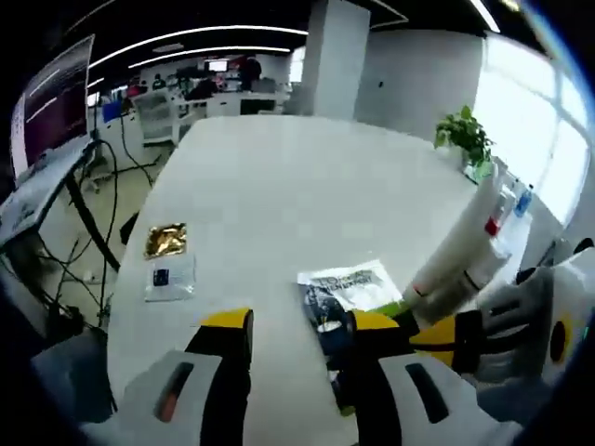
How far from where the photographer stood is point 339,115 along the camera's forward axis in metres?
2.746

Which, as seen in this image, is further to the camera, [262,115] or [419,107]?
[419,107]

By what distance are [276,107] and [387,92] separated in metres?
1.997

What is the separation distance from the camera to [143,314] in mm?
141

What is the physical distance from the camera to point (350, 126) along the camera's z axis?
0.975 meters

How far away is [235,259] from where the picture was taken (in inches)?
8.77

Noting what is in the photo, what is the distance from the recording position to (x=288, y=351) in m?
0.151

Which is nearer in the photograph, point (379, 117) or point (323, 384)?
point (323, 384)

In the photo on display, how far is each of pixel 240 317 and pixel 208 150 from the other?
0.515m

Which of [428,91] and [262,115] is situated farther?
[428,91]

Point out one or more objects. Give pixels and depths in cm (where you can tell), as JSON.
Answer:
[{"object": "potted plant", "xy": [462, 139]}, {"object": "tall white bottles", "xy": [457, 255], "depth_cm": 13.4}, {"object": "table", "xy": [307, 195], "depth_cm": 35.0}, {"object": "small gold packet", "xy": [167, 241], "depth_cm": 22.3}]

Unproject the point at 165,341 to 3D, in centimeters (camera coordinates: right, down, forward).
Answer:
(-13.0, 11.4, 12.9)

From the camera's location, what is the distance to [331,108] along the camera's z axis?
2.626m

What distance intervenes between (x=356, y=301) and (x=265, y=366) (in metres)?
0.116

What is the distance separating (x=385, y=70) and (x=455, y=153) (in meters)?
2.967

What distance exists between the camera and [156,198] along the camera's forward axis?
11.44 inches

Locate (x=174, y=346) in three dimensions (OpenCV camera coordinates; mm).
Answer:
(-120, 116, 129)

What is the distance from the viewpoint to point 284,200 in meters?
0.329
